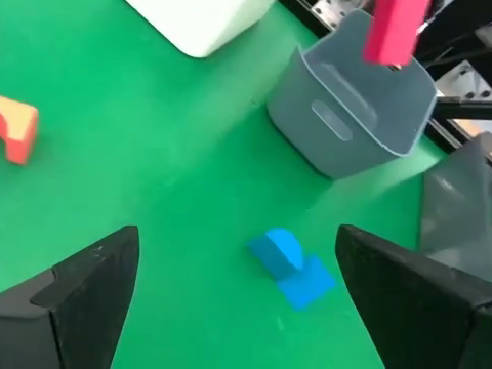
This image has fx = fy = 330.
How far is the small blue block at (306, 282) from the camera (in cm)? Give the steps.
True size ≈ 4.0 cm
Edges: (286, 298), (325, 268)
Size in pixels = √((325 - 286)² + (298 - 268)²) = 49 px
Distance = focal length × true size / size in pixels = 330 × 4.0 / 49 = 26.9 cm
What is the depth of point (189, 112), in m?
0.32
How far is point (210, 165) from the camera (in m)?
0.30
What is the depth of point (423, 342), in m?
0.07
